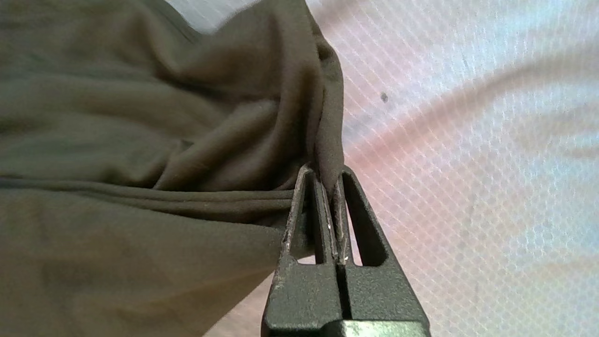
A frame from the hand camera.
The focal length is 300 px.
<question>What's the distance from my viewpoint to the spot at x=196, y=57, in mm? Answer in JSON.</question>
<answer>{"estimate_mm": 141}</answer>
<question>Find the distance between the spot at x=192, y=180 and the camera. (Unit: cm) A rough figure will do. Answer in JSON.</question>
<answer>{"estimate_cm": 15}</answer>
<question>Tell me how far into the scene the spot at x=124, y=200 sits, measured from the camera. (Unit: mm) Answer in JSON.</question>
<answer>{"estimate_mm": 144}</answer>
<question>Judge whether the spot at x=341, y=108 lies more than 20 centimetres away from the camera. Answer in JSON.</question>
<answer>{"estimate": false}</answer>
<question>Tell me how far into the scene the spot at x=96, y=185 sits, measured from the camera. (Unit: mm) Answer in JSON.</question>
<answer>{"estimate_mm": 141}</answer>
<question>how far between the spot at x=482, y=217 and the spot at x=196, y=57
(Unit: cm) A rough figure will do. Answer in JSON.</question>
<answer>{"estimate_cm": 23}</answer>
